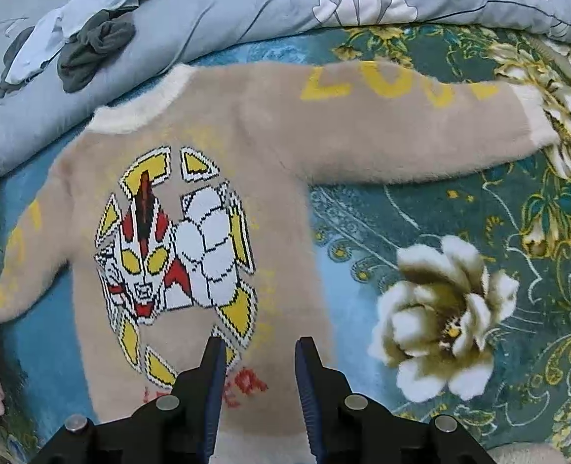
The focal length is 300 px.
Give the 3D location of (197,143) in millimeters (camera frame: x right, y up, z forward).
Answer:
(-87, 92, 289)

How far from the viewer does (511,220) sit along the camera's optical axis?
0.24 meters

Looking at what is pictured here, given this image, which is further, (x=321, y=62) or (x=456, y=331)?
(x=321, y=62)

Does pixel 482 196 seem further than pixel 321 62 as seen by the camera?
No

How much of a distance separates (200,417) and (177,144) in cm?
28.1

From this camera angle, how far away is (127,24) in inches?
11.15

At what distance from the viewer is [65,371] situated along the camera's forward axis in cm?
29.6

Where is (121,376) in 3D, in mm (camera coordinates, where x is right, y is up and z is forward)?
(-184, -160, 274)

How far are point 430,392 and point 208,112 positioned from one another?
356mm

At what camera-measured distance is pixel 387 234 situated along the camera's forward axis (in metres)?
0.26

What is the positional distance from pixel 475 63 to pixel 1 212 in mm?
754

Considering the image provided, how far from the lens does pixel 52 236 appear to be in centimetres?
31.2

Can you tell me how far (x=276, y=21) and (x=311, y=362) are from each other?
13.67 inches

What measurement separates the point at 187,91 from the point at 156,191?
11.6cm

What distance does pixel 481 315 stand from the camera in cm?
23.7

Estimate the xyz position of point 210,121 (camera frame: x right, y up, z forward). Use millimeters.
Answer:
(-73, 115, 288)

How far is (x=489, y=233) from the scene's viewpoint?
0.24 metres

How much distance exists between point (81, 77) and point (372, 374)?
1.612ft

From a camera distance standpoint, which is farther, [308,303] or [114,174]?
[114,174]

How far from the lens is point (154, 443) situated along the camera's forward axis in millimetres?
53

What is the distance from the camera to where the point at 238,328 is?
0.861ft
